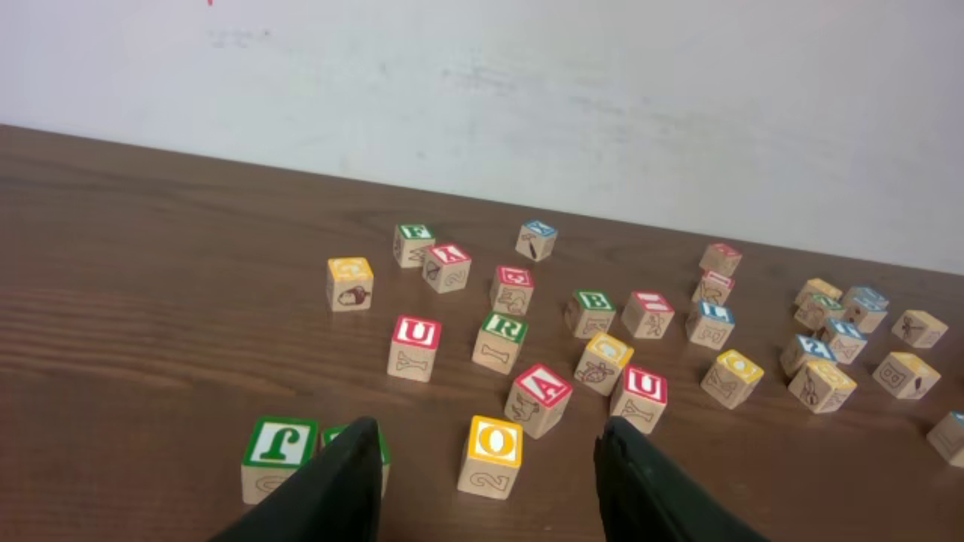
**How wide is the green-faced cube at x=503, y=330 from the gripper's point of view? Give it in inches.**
1.3 in.

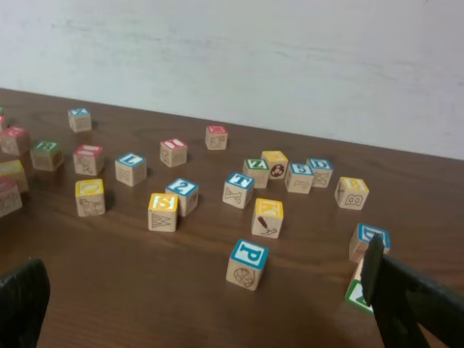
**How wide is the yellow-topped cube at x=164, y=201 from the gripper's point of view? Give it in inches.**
1.2 in.

